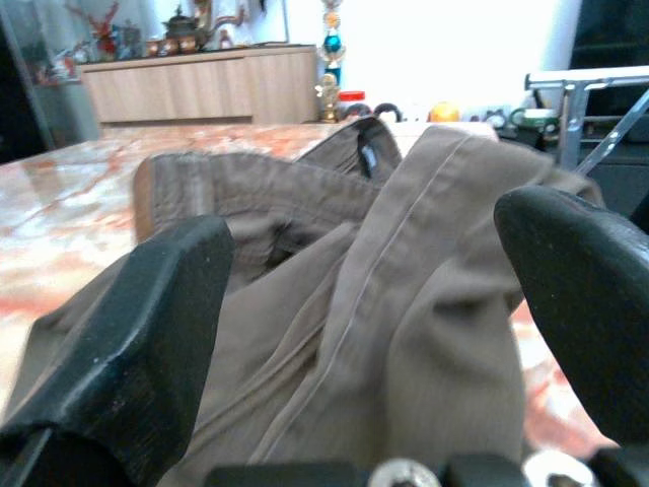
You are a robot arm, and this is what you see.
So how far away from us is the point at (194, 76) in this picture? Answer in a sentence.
I'd say 1162 mm.
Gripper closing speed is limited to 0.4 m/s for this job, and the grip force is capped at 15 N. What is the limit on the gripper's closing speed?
0.4 m/s
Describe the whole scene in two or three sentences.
Two black gripper fingers frame a crumpled grey-brown garment lying on a shiny surface with a white and orange marbled pattern. Behind it is a light wooden cabinet with ornaments and metal-looking pots on top. Various small colourful items and a metal frame can be seen toward the back right.
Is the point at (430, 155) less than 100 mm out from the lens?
no
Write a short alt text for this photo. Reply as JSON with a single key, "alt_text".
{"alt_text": "A crumpled grey-brown garment on a marbled surface, seen between two black gripper fingers, with a wooden cabinet in the background."}
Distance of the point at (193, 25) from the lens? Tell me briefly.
Approximately 1308 mm.
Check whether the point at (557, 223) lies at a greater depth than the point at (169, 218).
no
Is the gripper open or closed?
The gripper is open.
